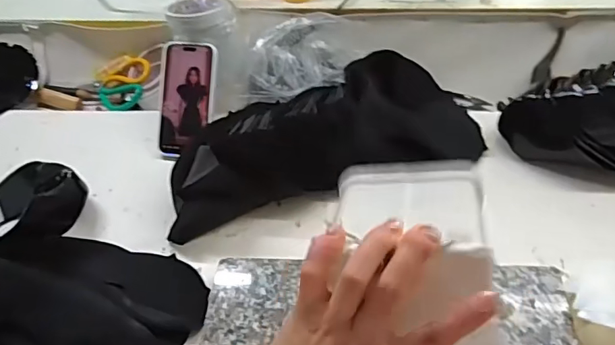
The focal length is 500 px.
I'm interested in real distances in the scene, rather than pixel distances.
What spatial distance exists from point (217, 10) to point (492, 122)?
426 millimetres

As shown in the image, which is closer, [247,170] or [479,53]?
[247,170]

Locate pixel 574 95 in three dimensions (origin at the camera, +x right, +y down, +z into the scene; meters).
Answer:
(0.341, -0.099, 0.633)

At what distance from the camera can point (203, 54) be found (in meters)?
0.726

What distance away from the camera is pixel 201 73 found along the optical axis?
2.374 feet

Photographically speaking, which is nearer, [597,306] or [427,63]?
[597,306]

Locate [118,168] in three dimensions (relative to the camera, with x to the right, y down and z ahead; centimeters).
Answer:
(-27.9, -0.5, 73.9)

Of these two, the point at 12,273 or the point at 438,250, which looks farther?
the point at 12,273

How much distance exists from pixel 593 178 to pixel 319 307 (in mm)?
503

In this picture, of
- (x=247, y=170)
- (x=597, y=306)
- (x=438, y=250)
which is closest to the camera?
(x=438, y=250)

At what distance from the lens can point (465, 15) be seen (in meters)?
0.794

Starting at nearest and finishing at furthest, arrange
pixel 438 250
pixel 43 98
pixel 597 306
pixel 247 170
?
pixel 438 250, pixel 597 306, pixel 247 170, pixel 43 98

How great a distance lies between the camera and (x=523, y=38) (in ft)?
2.566

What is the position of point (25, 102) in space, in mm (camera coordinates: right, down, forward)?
(-501, -125, 894)

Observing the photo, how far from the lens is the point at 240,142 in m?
0.601

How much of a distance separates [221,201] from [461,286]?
39.7cm

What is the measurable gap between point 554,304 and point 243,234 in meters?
0.366

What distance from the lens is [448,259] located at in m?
0.288

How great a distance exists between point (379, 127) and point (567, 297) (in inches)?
11.64

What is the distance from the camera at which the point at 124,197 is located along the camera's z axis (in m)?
0.696

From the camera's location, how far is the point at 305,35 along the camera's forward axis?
774 mm

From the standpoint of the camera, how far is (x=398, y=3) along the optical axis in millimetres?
808

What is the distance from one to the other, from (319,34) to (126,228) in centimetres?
40.4
